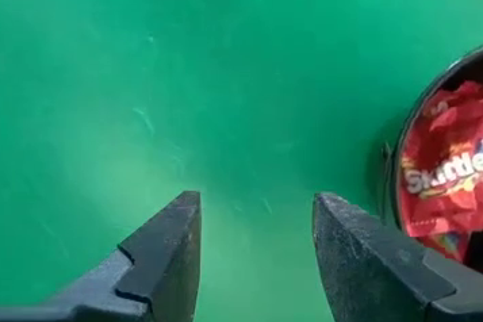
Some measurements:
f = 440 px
- Would a 200 millimetres advance of the gripper leave its fingertips short of the spot where they're even with the red wrapper near column 468, row 165?
A: Yes
B: No
- B
- Toward which side of the photo does the red wrapper near column 468, row 165 have to be moved to sit in line with the gripper?
A: right
B: left
- B
